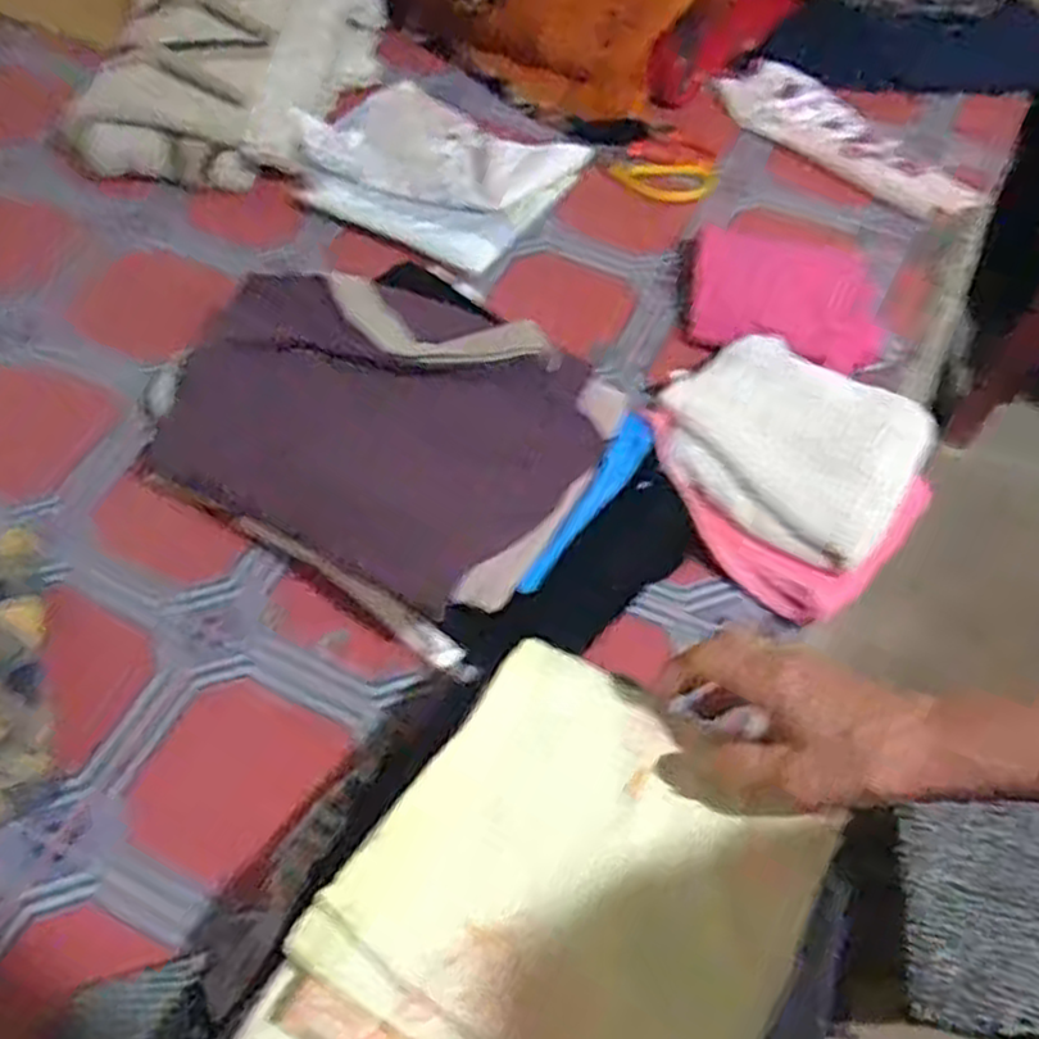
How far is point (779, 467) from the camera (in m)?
0.686
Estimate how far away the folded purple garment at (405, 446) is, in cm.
68.8
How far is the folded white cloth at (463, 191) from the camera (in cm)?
93.9
